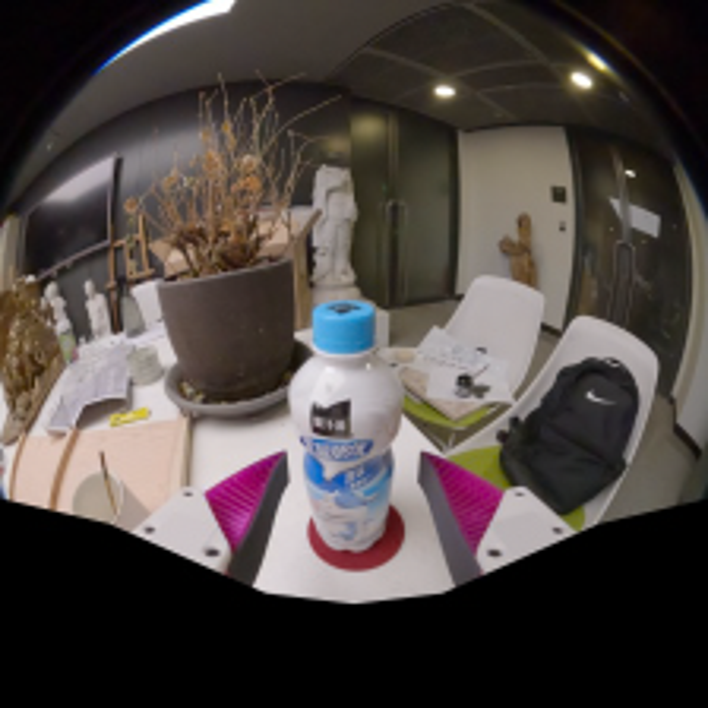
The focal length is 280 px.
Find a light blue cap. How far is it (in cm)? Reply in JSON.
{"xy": [339, 327], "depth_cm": 10.7}
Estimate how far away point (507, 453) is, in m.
0.589
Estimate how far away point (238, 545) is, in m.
0.068
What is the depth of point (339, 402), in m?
0.116
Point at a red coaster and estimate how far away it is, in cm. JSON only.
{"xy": [387, 548], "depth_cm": 19.8}
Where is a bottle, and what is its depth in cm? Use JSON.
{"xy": [346, 402], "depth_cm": 11.6}
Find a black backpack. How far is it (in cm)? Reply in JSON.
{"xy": [567, 450], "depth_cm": 48.1}
